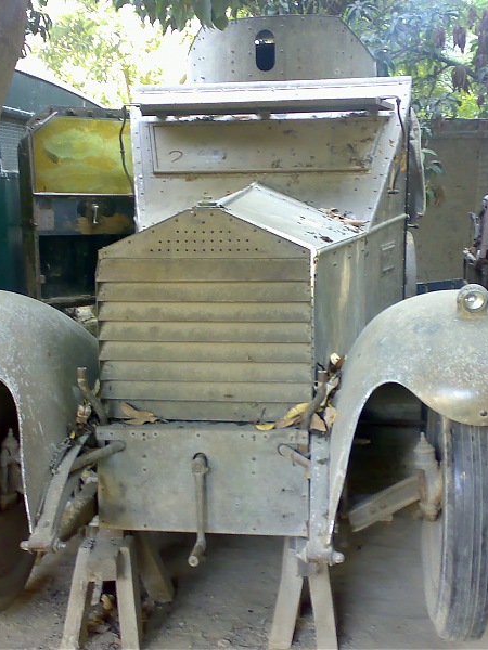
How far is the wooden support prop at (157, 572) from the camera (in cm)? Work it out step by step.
Opposite edges: (135, 534), (167, 603)
True span ≈ 33.1 cm
Apparent span = sqrt((167 - 135)^2 + (603 - 534)^2) = 76 px
Focal length ≈ 840 px
Distance from the camera = focal length * true span / apparent span = 840 * 33.1 / 76 = 365.8 cm
